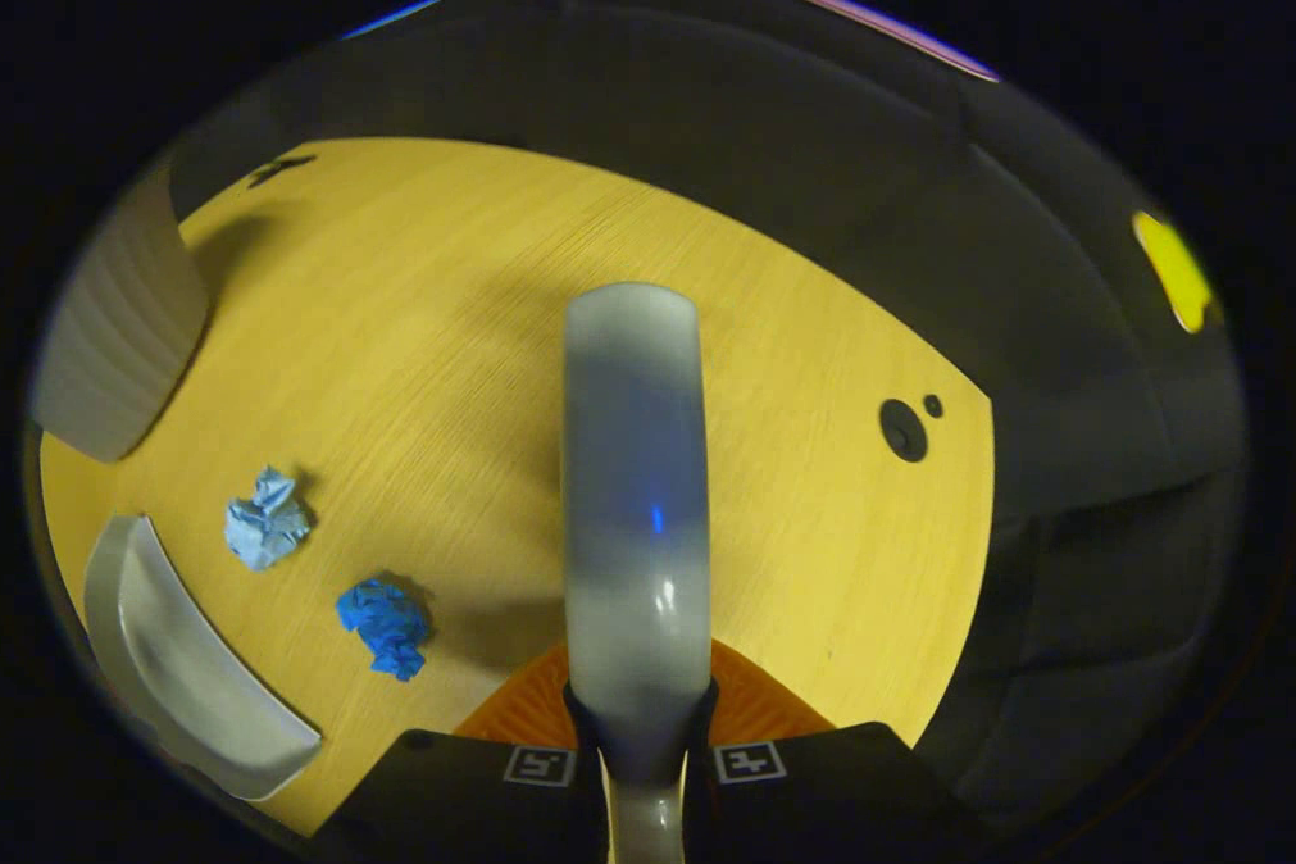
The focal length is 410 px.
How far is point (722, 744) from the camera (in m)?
0.072
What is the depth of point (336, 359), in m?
0.188
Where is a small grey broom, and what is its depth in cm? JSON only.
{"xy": [632, 500], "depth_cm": 9.5}
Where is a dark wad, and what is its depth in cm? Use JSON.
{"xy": [385, 626], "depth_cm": 13.8}
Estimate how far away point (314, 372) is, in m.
0.182
